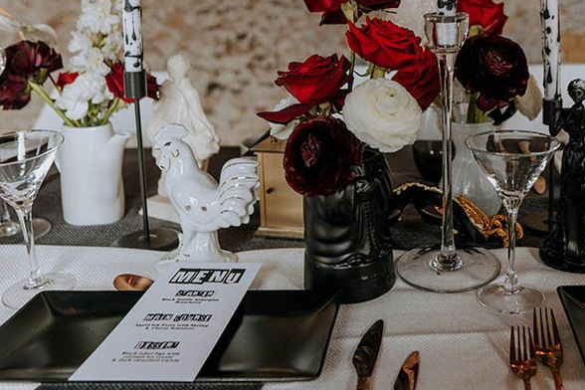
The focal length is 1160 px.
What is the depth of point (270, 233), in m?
1.305
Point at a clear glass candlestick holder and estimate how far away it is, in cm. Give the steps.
Location: (446, 256)
Edge pixels: (444, 13), (448, 292)
Apparent size = √((448 − 444)² + (292 − 13)²) = 279 px
Physical size ≈ 28.3 cm
Depth = focal length × physical size / apparent size = 1160 × 28.3 / 279 = 117.7 cm
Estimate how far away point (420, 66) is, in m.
1.162
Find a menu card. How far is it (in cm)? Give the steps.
Location: (171, 325)
Edge pixels: (70, 379), (259, 264)
Apparent size = √((259 − 70)² + (379 − 264)²) = 221 px
Physical size ≈ 20.1 cm
Depth = focal length × physical size / apparent size = 1160 × 20.1 / 221 = 105.5 cm
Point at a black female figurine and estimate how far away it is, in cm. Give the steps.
Location: (577, 193)
Edge pixels: (577, 271), (579, 78)
Apparent size = √((579 − 577)² + (271 − 78)²) = 193 px
Physical size ≈ 19.9 cm
Depth = focal length × physical size / apparent size = 1160 × 19.9 / 193 = 119.6 cm
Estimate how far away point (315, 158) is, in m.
1.065
